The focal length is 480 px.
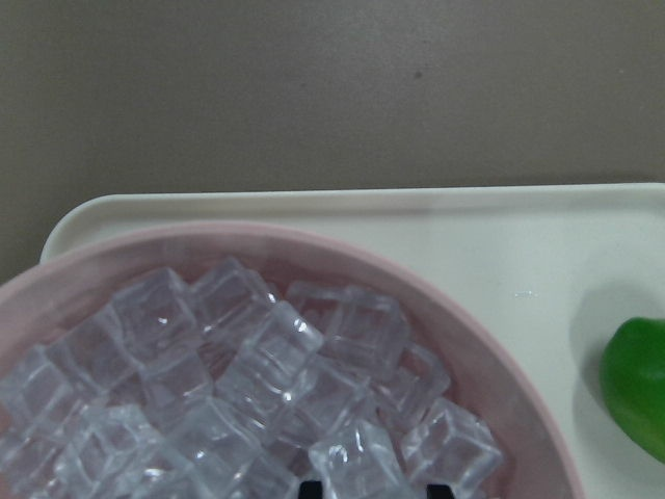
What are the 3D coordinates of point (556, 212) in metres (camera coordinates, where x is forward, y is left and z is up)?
(0.227, -0.105, 0.017)

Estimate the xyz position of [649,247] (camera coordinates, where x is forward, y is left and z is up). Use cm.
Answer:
(22.7, -15.0, 0.0)

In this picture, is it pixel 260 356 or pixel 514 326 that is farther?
pixel 514 326

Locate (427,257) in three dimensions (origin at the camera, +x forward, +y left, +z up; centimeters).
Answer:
(22.5, -4.4, -0.4)

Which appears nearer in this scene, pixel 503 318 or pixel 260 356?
pixel 260 356

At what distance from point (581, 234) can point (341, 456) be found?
0.15m

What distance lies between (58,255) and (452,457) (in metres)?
0.18

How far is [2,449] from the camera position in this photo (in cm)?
15.4

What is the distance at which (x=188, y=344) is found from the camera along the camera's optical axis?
0.16 meters

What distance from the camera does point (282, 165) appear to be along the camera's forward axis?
0.23m

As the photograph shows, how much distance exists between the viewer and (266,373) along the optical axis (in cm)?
16.0

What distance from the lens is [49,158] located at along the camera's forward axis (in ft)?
0.74

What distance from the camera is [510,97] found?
231 millimetres

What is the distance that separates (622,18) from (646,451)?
20.1 cm

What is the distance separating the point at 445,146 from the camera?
0.23m

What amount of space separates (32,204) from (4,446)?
0.376 ft

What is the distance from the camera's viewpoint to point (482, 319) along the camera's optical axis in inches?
8.82

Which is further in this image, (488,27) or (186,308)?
(488,27)

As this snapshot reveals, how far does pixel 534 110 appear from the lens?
231 millimetres

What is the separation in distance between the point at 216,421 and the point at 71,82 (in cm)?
17.4

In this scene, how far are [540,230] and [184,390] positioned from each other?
171 mm
